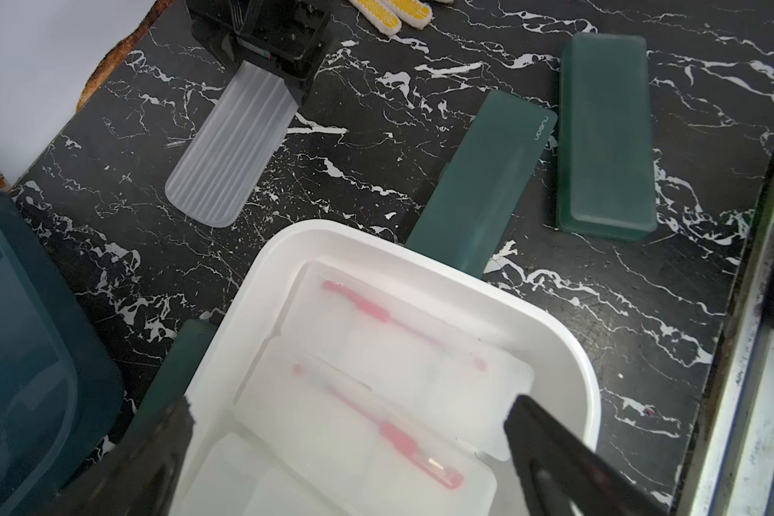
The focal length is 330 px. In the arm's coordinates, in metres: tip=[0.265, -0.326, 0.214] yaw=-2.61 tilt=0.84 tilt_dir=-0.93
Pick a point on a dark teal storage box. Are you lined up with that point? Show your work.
Dark teal storage box: at (12, 393)
Going straight down, the gripper lands at: (379, 380)
Error right in the picture ≈ -0.364 m
Error up in the picture ≈ -0.013 m
Picture right, in the arm's axes = (cos(yaw), sin(yaw)) = (cos(-2.61), sin(-2.61)) = (-0.862, -0.507)
Picture up, in the arm's axes = (-sin(yaw), cos(yaw)) = (0.507, -0.862)
Move = error right × picture right + error up × picture up = -0.364 × (-0.862, -0.507) + (-0.013) × (0.507, -0.862) = (0.307, 0.196) m
Target = tip + move = (0.265, -0.326) + (0.307, 0.196) = (0.572, -0.130) m
Length of the move = √(0.307² + 0.196²) = 0.364 m
Lined up (within 0.02 m)? 0.364 ≥ 0.02, so no
